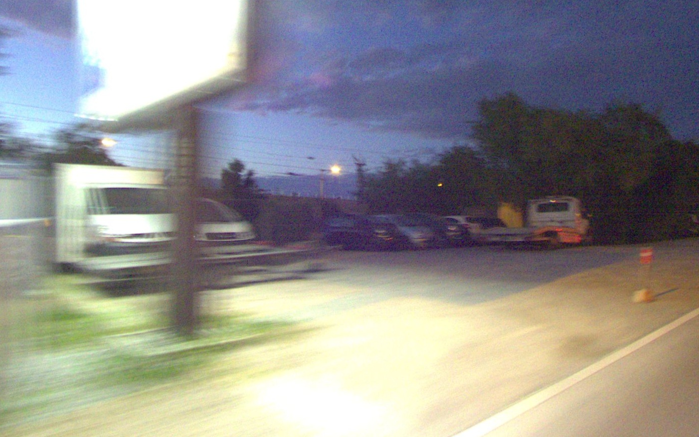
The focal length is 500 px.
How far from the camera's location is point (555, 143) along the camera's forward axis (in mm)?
24381

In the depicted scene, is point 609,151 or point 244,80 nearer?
point 244,80

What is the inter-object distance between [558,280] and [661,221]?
2532 centimetres

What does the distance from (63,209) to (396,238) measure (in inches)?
471

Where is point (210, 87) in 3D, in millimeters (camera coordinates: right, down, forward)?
(-1423, -1287, 4947)

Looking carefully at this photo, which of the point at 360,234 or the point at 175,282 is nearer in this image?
the point at 175,282

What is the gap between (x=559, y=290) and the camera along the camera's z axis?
964 centimetres

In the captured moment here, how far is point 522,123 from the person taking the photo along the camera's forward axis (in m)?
26.4

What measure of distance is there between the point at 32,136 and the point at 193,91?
13372 millimetres

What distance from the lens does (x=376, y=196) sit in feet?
84.6

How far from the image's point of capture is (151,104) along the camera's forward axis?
5.49m

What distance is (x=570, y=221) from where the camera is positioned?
23051mm

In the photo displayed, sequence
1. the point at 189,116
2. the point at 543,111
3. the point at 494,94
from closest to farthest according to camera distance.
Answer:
the point at 189,116
the point at 543,111
the point at 494,94

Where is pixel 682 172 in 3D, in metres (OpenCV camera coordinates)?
(19.13, -2.59, 30.65)

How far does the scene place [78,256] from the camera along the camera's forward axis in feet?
36.4

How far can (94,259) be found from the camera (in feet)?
30.2

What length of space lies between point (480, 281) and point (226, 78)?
7.69 m

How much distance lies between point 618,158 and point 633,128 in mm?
6751

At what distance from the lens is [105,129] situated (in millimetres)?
6997

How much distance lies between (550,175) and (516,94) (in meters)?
5.28

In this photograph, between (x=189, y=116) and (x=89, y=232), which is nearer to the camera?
(x=189, y=116)

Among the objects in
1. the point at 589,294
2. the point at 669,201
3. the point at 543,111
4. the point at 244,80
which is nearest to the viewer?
the point at 244,80

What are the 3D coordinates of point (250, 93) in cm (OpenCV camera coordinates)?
(-101, -122, 496)
